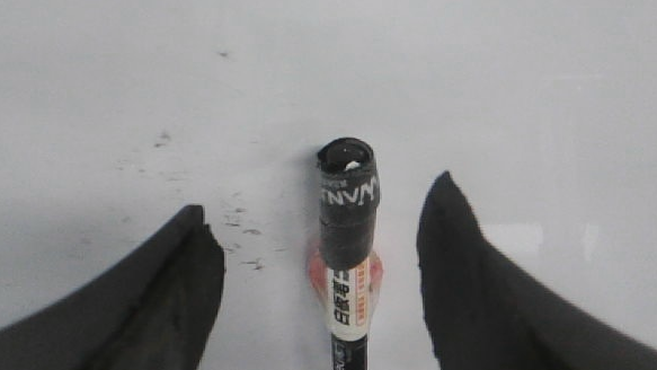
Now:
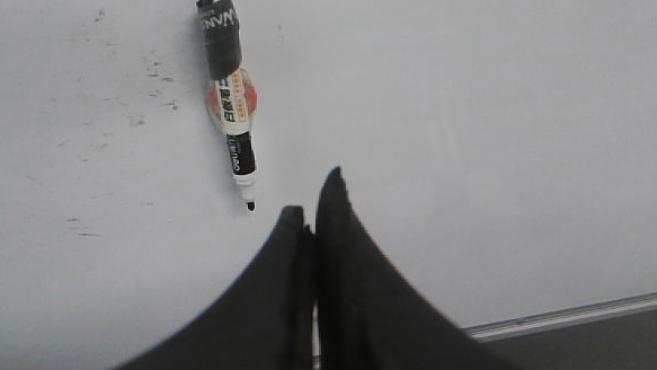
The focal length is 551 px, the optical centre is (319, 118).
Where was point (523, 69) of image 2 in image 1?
out of view
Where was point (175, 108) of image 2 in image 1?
[259, 269]
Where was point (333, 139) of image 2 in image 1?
hidden
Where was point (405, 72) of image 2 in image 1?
[623, 260]
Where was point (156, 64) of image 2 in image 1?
[238, 211]
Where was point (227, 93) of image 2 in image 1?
[344, 288]
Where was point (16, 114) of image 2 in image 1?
[32, 254]
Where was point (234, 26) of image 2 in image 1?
[374, 201]
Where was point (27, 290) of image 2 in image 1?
out of view
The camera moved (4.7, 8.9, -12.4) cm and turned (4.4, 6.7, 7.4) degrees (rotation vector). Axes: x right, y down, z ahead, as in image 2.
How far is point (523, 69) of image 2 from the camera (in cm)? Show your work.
Match in image 1: out of view, so can't triangulate
Estimated depth ~ 36.6 cm
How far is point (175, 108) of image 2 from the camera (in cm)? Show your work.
Match in image 1: (259, 269)
Lens distortion: small
Corrected for the turn = (259, 269) rotated by (-4.4, -6.7, -7.4) degrees = (214, 330)
Disparity in y = 330 - 108 = 222 px
Pixels from centre = 330 - 118 = 212 px
Depth = (focal length * move down - pixels from centre * move ahead) / disparity = (551 * 8.9 - 212 * (-12.4)) / 222 = (4903.9 - (-2628.8)) / 222 = 7532.7 / 222 = 33.9 cm
